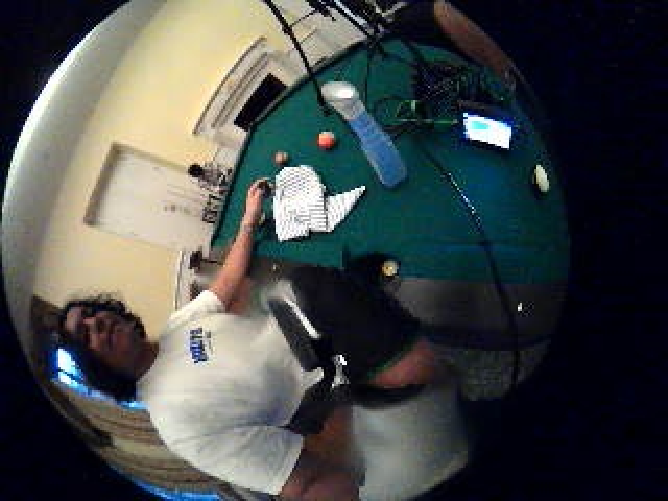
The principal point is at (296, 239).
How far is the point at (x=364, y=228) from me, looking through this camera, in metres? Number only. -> 0.349
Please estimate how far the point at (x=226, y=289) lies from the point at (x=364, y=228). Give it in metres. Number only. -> 0.496
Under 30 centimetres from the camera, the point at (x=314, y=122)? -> No
